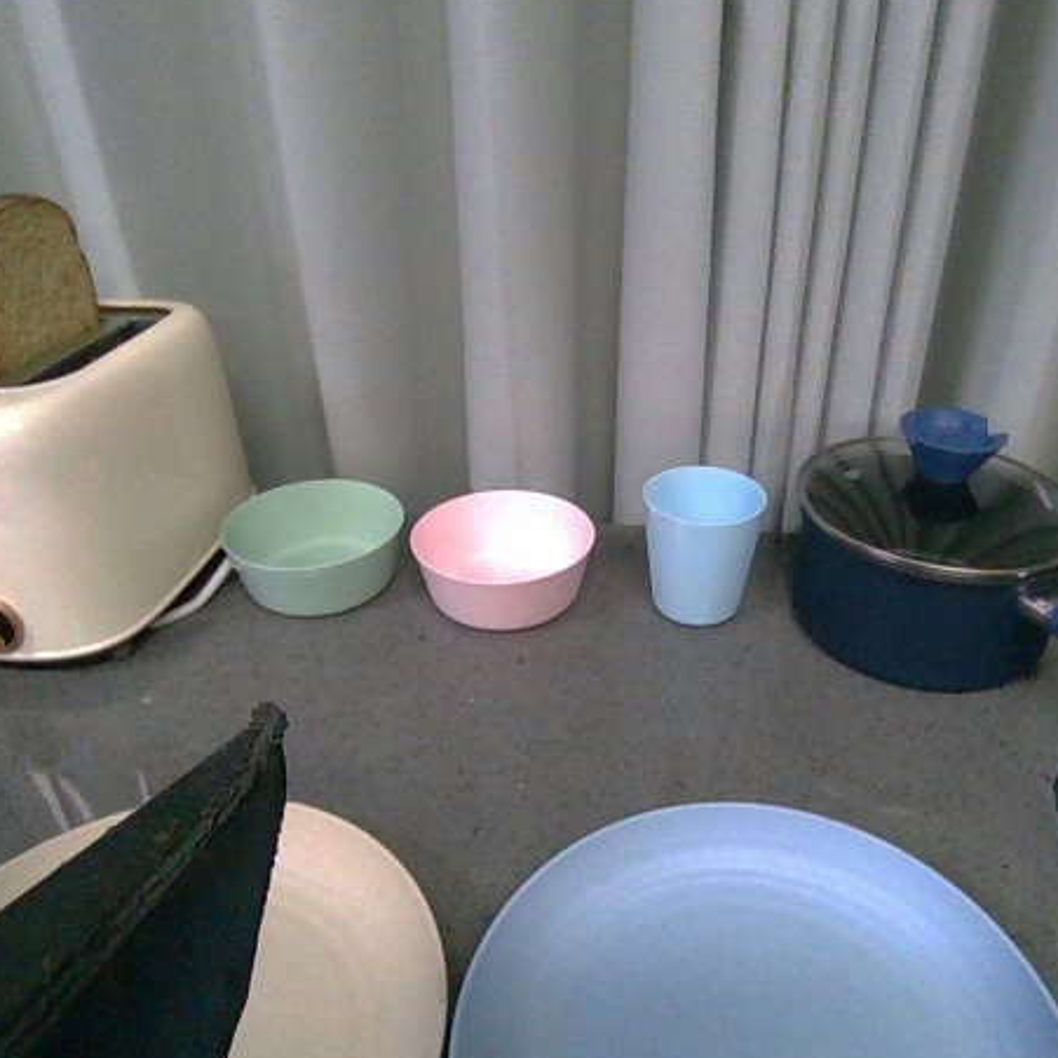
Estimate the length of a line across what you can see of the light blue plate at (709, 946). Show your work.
Physical span ≈ 20.9 cm
Edge pixels: (479, 948), (1016, 948)
Span in pixels = 1016 - 479 = 537 px
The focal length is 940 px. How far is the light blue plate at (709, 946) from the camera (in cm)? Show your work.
Depth = focal length * physical span / span in pixels = 940 * 20.9 / 537 = 36.6 cm
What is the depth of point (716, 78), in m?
0.520
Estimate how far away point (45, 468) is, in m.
0.478
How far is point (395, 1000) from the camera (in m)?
0.354
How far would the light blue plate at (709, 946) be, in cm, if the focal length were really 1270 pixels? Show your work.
Depth = focal length * physical span / span in pixels = 1270 * 20.9 / 537 = 49.4 cm
